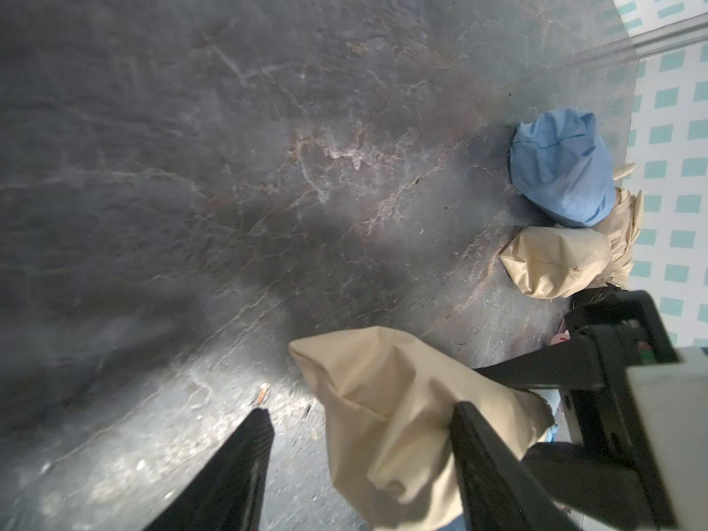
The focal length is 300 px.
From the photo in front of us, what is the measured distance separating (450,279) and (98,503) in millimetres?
197

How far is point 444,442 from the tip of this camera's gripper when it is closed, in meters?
0.029

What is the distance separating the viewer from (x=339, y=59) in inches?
5.03

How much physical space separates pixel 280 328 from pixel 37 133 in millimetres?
91

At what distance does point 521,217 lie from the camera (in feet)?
0.898

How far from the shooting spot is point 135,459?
100mm

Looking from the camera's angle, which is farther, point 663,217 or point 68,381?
point 663,217

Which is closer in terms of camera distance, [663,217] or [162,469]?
[162,469]

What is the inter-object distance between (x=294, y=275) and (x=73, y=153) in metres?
0.076

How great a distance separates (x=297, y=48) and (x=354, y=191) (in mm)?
59

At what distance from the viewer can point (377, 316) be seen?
0.166 metres

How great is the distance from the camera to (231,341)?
11.5 cm

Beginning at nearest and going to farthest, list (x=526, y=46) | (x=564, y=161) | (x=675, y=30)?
1. (x=564, y=161)
2. (x=526, y=46)
3. (x=675, y=30)

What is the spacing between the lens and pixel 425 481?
0.303 ft

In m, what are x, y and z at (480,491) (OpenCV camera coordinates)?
(0.034, 0.056, 0.079)

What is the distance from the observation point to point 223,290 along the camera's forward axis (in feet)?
0.363

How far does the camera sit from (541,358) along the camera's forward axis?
134 mm

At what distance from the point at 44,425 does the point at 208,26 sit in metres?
0.121

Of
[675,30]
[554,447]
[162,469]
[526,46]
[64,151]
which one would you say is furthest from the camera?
[675,30]

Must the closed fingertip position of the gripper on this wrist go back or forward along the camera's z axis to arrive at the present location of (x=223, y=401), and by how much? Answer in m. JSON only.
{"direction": "forward", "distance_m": 0.020}

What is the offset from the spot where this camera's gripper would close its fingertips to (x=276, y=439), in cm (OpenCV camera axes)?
(-3.6, 2.5, 3.8)

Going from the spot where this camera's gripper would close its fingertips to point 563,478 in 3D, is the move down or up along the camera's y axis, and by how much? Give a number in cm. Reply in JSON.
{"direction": "down", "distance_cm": 3.3}

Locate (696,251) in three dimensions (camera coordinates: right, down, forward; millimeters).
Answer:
(612, -24, 517)

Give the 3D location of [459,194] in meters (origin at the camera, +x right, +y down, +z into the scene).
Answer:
(0.074, -0.046, 0.203)

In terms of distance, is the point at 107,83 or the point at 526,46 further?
the point at 526,46

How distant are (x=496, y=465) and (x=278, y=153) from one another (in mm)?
116

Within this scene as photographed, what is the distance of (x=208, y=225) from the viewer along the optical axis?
0.104 m
